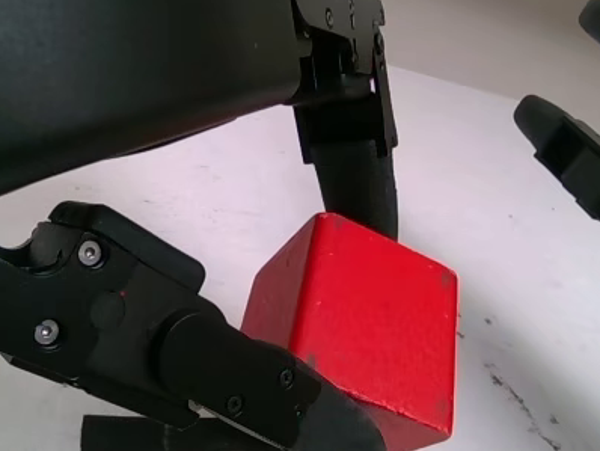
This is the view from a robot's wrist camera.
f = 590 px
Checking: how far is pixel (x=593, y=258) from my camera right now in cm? The camera depth at pixel (x=593, y=258) is 42.9 cm.
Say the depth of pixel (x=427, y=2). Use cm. The distance between the lens and pixel (x=427, y=2) is 64.1 cm.
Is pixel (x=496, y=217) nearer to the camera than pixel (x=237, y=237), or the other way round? Weighing pixel (x=237, y=237) against pixel (x=496, y=217) for camera distance, the nearer is pixel (x=237, y=237).
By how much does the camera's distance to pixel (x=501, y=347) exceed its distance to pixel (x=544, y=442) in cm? Relative to pixel (x=544, y=442), pixel (x=501, y=347) is further back by 4.3 cm.
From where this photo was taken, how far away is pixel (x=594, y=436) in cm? The estimated depth of pixel (x=594, y=436) from the camera is 27.1 cm.
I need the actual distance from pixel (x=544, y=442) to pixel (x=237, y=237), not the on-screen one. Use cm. In the real scene, pixel (x=544, y=442) and pixel (x=237, y=237) are separated by 15.6 cm, point to point.
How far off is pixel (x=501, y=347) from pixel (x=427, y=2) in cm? A string stretched from pixel (x=427, y=2) to pixel (x=501, y=347) would measure 45.8 cm.
